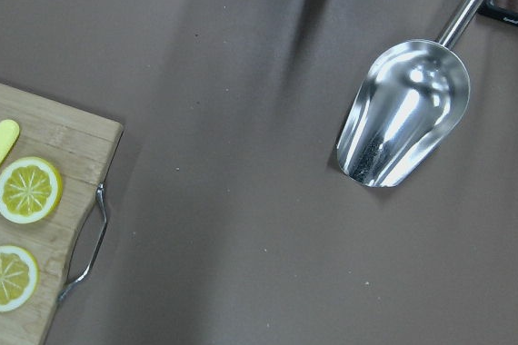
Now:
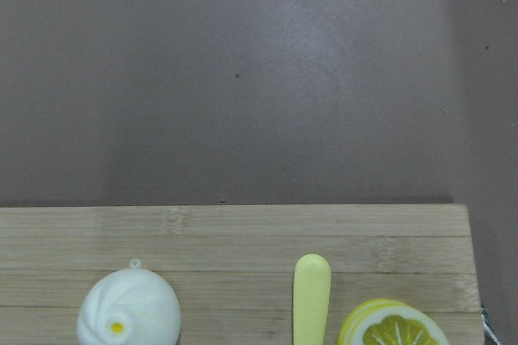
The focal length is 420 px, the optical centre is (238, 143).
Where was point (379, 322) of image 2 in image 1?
[25, 166]
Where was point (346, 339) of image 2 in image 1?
[5, 170]
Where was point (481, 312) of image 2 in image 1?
[96, 185]
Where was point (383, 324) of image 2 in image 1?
[27, 168]
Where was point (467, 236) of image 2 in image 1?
[109, 141]
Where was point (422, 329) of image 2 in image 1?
[46, 177]
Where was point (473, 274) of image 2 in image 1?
[102, 163]
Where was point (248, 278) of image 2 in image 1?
out of view
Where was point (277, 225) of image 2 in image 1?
[2, 98]
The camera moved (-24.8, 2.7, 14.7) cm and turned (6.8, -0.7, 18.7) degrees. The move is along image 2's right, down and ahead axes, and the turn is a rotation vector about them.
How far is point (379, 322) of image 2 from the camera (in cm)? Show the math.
In image 1: (25, 166)
Lens distortion: small
Corrected for the turn = (25, 166) rotated by (-6.8, 0.7, -18.7) degrees = (53, 283)
Shift in x = 53 - 379 = -326 px
Pixels from centre = 53 - 238 = -185 px
Depth = (focal length * move right - pixels from centre * move ahead) / shift = (420 * (-24.8) - (-185) * 14.7) / (-326) = (-10416 - (-2719.5)) / (-326) = -7696.5 / (-326) = 23.6 cm
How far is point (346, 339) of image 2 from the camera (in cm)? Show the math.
In image 1: (5, 170)
Lens distortion: small
Corrected for the turn = (5, 170) rotated by (-6.8, 0.7, -18.7) degrees = (35, 294)
Shift in x = 35 - 346 = -311 px
Pixels from centre = 35 - 238 = -203 px
Depth = (focal length * move right - pixels from centre * move ahead) / shift = (420 * (-24.8) - (-203) * 14.7) / (-311) = (-10416 - (-2984.1)) / (-311) = -7431.9 / (-311) = 23.9 cm
